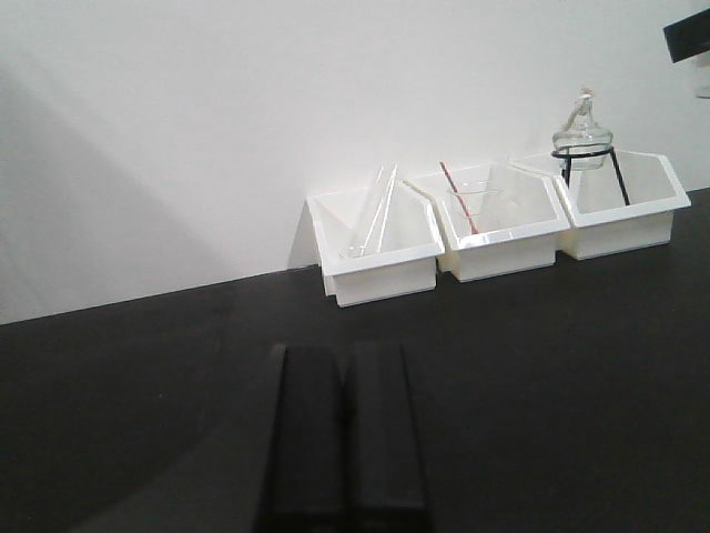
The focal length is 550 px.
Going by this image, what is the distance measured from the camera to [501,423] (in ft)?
1.401

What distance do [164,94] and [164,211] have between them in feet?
0.568

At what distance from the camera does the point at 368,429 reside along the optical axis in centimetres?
8.7

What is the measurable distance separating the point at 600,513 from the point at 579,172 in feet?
1.846

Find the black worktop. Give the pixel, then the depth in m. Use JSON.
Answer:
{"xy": [577, 368], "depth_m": 0.485}

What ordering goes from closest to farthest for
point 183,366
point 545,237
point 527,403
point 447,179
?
point 527,403
point 183,366
point 545,237
point 447,179

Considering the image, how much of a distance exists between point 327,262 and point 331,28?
37.2 centimetres

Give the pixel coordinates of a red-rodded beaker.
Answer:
[474, 208]

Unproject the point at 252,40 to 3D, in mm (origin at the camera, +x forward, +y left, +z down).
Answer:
(802, 133, -293)

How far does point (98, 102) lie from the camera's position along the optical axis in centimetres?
79.3

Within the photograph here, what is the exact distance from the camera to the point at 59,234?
0.836 meters

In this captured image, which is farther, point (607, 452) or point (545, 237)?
point (545, 237)

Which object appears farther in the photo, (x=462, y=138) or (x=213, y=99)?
(x=462, y=138)

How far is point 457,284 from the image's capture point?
0.706m

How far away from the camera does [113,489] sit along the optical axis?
1.405 ft

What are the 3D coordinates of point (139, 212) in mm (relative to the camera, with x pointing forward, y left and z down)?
(843, 312, -45)

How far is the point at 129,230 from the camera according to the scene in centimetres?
84.7

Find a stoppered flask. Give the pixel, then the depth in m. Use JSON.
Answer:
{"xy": [581, 130], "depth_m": 0.747}

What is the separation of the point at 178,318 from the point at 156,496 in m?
0.726

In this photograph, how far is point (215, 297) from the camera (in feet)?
2.688
